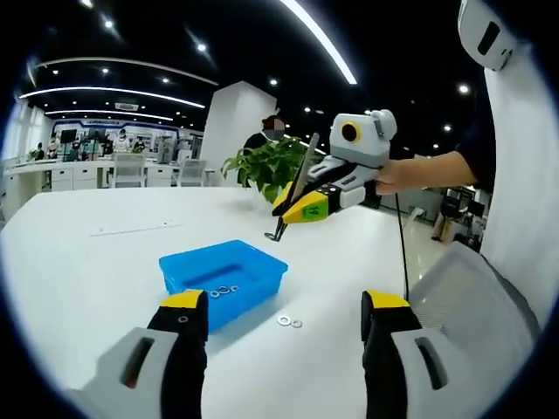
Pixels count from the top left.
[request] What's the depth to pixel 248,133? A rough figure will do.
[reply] 133 in or so.
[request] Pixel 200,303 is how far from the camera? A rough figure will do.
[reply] Roughly 3 in.
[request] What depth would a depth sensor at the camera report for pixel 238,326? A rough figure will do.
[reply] It's about 8 in away.
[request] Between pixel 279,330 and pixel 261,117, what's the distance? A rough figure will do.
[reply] They're about 155 in apart.
